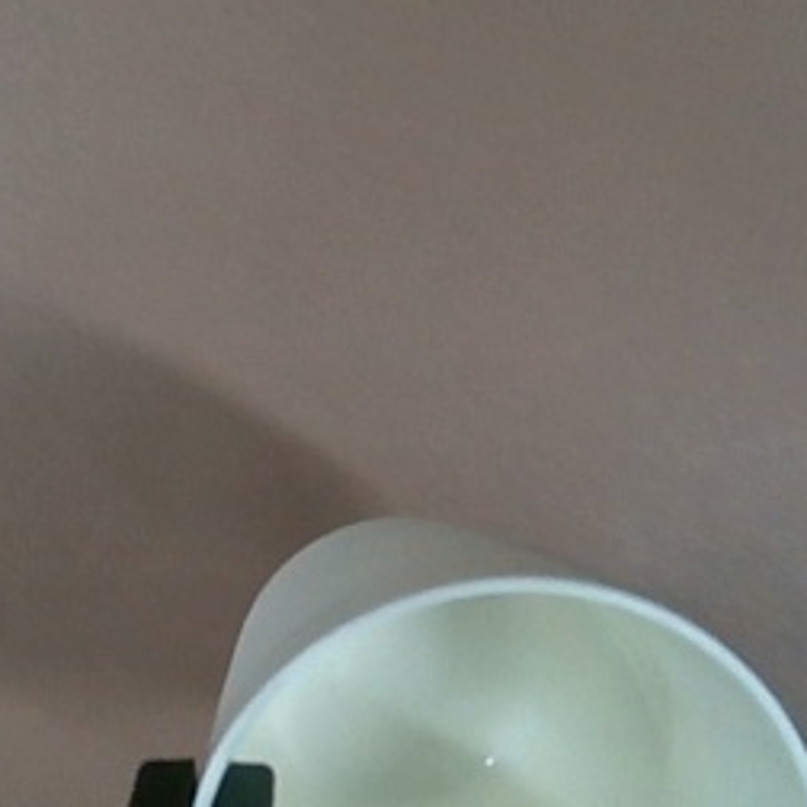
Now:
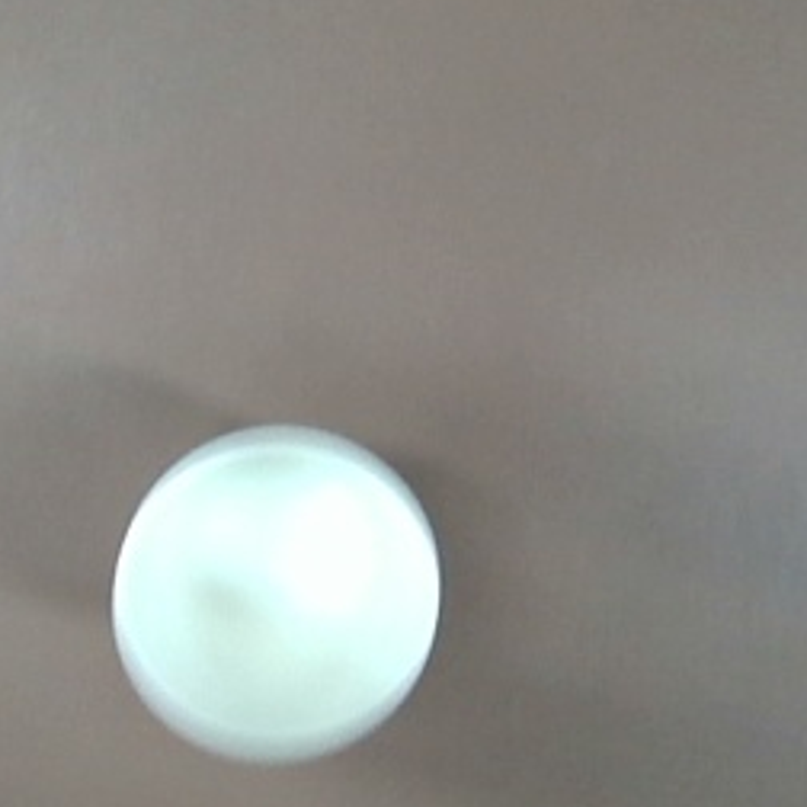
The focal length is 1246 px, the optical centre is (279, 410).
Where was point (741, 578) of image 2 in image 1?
[211, 387]
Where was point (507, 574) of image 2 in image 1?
out of view
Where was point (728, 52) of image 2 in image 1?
out of view
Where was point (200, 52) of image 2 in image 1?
out of view
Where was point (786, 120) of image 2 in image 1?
out of view
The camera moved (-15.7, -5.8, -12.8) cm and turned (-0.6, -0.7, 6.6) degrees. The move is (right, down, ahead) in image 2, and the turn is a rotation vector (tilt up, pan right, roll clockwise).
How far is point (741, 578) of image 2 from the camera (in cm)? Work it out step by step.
Match in image 1: (211, 387)
Lens distortion: small
Corrected for the turn = (211, 387) rotated by (0.6, 0.7, -6.6) degrees = (223, 381)
Disparity in x = 223 − 741 = -518 px
Pixels from centre = 223 − 279 = -56 px
Depth = (focal length × move right − pixels from centre × move ahead) ÷ disparity = (1246 × (-15.7) − (-56) × (-12.8)) ÷ (-518) = (-19562.2 − 716.8) ÷ (-518) = -20279 ÷ (-518) = 39.1 cm
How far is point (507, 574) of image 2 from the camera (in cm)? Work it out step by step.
Match in image 1: out of view, so can't triangulate
Estimated depth ≈ 38.4 cm
